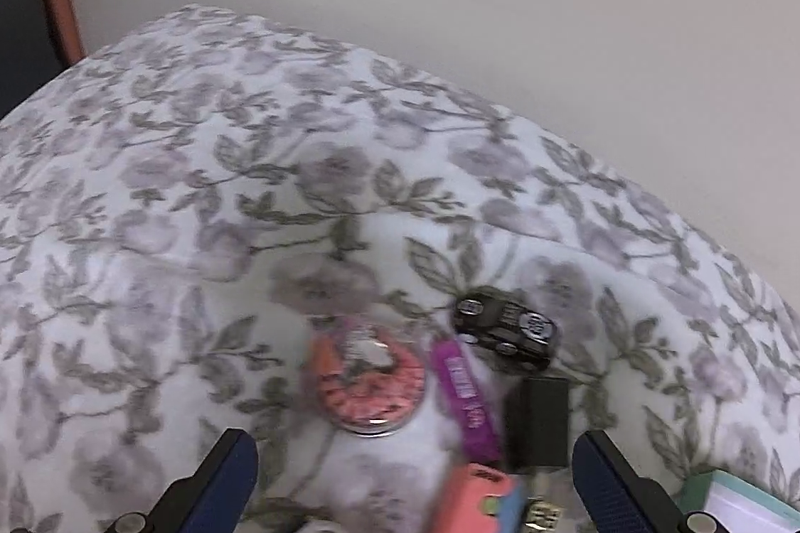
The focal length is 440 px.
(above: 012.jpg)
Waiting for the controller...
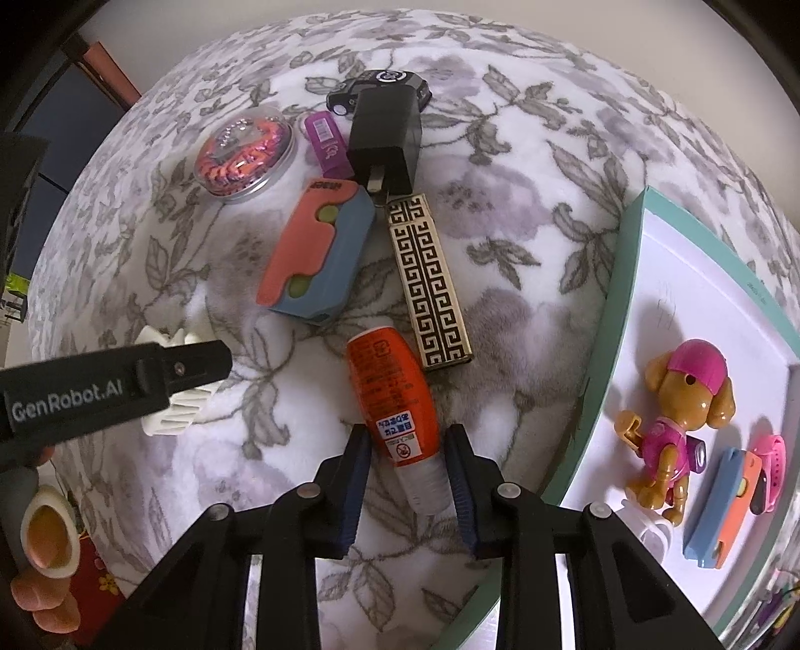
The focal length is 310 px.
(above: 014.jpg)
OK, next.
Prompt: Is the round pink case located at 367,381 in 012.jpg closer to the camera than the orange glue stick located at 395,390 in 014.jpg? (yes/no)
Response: No.

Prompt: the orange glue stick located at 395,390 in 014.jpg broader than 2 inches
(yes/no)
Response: No.

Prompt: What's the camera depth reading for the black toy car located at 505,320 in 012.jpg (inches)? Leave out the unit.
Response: 10.6

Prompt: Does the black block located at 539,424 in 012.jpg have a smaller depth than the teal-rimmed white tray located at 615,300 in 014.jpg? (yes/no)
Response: No.

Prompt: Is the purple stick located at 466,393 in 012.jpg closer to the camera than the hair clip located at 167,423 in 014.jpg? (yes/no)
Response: No.

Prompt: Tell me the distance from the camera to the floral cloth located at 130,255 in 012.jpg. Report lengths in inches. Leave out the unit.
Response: 10.9

